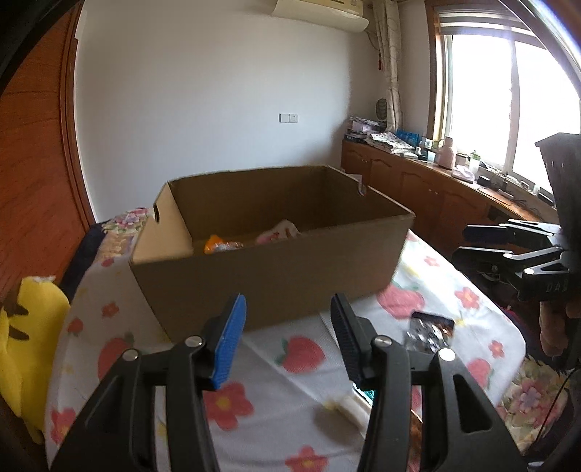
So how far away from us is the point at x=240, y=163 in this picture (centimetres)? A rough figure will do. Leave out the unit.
185
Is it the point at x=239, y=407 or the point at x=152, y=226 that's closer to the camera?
point at x=239, y=407
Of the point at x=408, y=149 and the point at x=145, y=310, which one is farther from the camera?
point at x=408, y=149
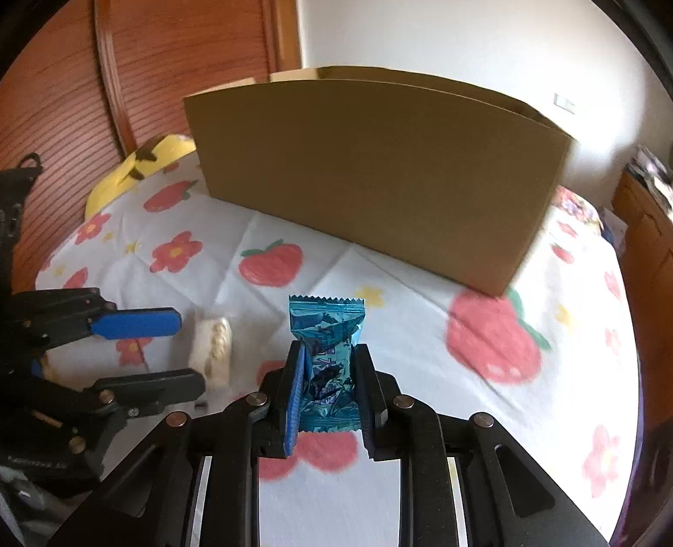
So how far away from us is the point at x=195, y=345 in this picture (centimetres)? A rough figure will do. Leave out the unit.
13
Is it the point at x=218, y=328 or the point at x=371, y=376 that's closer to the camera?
point at x=371, y=376
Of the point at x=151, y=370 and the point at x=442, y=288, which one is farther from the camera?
point at x=442, y=288
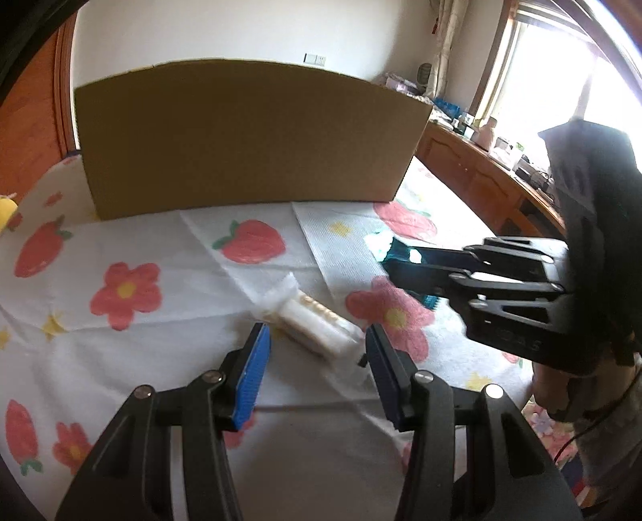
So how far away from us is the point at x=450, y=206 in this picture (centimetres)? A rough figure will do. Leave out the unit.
33
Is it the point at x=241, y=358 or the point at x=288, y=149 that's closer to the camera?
point at x=241, y=358
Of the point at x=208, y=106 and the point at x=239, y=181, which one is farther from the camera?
point at x=239, y=181
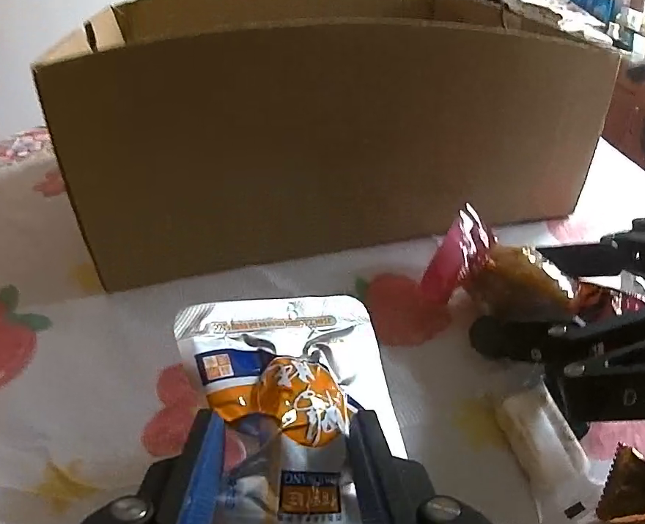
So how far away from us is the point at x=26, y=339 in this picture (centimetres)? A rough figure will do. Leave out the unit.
19
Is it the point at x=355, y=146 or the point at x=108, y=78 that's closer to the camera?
point at x=108, y=78
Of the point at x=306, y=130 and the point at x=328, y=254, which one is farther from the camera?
point at x=328, y=254
